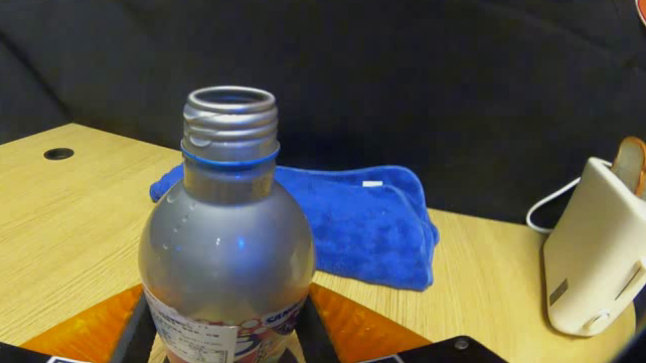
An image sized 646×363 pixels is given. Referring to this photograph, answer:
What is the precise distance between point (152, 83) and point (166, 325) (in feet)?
1.42

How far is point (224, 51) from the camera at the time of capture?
0.36 m

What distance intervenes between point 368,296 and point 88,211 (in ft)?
1.02

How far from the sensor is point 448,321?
252 mm

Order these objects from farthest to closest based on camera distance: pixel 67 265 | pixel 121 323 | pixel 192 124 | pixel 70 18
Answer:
pixel 70 18, pixel 67 265, pixel 121 323, pixel 192 124

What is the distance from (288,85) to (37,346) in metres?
0.37

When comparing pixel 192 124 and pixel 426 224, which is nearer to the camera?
pixel 192 124

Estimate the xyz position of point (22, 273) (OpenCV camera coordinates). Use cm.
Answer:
(-24.7, 10.5, 18.1)

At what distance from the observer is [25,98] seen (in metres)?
0.46

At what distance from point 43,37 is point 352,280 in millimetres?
694

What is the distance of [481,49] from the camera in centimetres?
29.0

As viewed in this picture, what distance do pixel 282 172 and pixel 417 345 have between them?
339 mm

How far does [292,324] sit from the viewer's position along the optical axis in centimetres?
10.9

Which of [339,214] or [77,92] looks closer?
[339,214]

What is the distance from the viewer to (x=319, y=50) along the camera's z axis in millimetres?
335

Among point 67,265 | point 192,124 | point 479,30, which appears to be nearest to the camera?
point 192,124

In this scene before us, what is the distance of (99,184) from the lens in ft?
1.12

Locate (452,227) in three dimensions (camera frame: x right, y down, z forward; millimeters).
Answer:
(175, 71, 402)

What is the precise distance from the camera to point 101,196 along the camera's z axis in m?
0.32

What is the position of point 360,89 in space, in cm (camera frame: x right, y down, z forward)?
(4.7, -11.3, 35.2)

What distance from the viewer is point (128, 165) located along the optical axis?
15.83 inches

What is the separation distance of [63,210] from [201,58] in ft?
0.92

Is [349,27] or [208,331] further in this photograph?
[349,27]
